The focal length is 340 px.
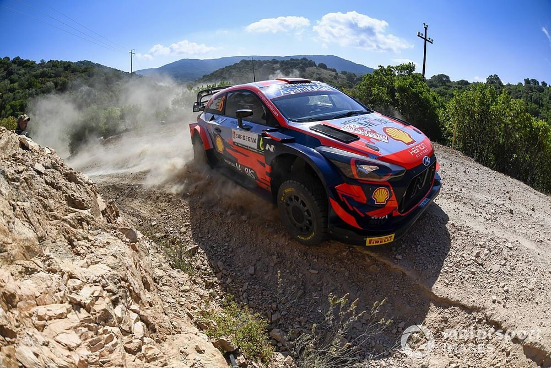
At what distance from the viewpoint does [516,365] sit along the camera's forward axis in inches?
117

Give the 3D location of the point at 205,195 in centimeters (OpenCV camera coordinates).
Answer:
(-121, 19, 577)

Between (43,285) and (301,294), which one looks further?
(301,294)

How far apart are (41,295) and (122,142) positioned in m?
10.1

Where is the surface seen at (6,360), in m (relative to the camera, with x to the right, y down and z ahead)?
(-1.27, 0.83, 1.58)

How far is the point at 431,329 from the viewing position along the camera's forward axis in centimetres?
347

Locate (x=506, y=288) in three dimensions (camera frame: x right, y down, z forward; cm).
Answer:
(252, 113, 365)

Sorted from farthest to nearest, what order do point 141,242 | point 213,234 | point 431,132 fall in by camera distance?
point 431,132, point 213,234, point 141,242

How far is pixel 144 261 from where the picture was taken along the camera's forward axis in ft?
12.2

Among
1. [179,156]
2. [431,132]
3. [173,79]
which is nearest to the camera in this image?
[179,156]

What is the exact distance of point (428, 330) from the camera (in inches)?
136

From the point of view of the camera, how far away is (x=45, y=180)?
3.27 m

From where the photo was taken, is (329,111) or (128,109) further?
(128,109)

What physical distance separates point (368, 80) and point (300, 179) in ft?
59.2

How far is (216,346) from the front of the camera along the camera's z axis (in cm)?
298

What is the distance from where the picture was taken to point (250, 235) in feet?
15.9

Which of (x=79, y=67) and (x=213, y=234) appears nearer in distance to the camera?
(x=213, y=234)

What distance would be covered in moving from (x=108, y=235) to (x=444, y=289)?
360 centimetres

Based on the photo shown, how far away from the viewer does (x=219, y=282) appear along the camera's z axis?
430 cm

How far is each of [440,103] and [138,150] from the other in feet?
61.9

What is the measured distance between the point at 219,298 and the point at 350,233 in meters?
1.78

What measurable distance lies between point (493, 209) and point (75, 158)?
1188 centimetres

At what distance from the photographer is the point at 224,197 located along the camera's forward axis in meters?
5.58
